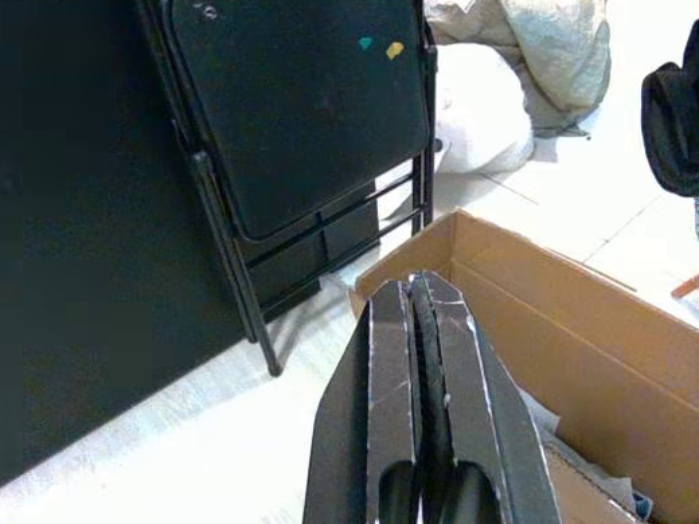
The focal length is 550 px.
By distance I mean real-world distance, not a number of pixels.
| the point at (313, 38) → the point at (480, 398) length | 72cm |
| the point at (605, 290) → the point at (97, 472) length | 84cm |
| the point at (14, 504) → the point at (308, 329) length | 55cm |
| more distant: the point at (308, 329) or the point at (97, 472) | the point at (308, 329) |
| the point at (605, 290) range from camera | 59cm |
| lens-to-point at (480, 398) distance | 7cm |
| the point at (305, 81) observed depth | 74cm |
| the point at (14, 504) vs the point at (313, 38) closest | the point at (313, 38) |
